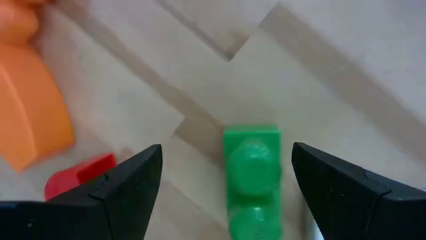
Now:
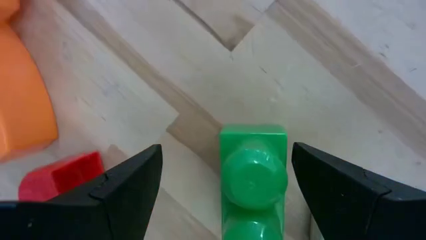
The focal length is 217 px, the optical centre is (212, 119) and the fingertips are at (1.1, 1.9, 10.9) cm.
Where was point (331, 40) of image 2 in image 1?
[316, 49]
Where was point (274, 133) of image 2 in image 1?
[271, 131]
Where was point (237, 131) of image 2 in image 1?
[238, 130]
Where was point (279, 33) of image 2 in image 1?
[271, 44]
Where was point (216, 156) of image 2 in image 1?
[219, 153]
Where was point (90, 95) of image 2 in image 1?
[103, 103]
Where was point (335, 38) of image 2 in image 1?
[320, 47]
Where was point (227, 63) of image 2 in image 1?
[225, 71]
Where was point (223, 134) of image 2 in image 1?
[226, 134]
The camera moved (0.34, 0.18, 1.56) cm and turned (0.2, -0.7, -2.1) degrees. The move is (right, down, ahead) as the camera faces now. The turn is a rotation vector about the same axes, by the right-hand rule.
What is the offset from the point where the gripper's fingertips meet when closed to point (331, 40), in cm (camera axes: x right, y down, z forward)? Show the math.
Match in image 1: (316, 49)
Lens distortion: small
Corrected for the turn = (316, 49) rotated by (-0.2, 0.7, 2.1) degrees = (322, 53)
Parallax in y = 53 - 40 = 13 px
Pixels from centre = 53 - 119 = -66 px
Depth = (focal length × move down - pixels from centre × move ahead) / parallax = (217 × 0.18 - (-66) × 1.56) / 13 = (39.06 - (-102.96)) / 13 = 142.02 / 13 = 10.9 cm
Right of the camera = (x - centre x) × depth / focal length = (331 - 212) × 10.9 / 217 = 6.0 cm
Down from the camera = (y - centre y) × depth / focal length = (40 - 119) × 10.9 / 217 = -4.0 cm
Offset = (right, down, depth) - fingertips = (6.0, -4.0, 10.9) - (1.1, 1.9, 10.9) = (4.9, -5.9, 0.0) cm
If I closed now, would that point be between the fingertips? no
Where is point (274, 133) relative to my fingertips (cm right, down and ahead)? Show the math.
Match in image 1: (271, 131)
Lens distortion: small
Corrected for the turn = (271, 131) rotated by (-0.2, 0.7, 2.1) degrees = (273, 134)
Parallax in x = 273 - 274 = -1 px, too small to triangulate
Depth by eye ≈ 9.8 cm
Right of the camera = (x - centre x) × depth / focal length = (274 - 212) × 9.8 / 217 = 2.8 cm
Down from the camera = (y - centre y) × depth / focal length = (133 - 119) × 9.8 / 217 = 0.6 cm
Offset = (right, down, depth) - fingertips = (2.8, 0.6, 9.8) - (1.1, 1.9, 10.9) = (1.7, -1.3, -1.1) cm
If I closed now, would that point be between the fingertips? maybe
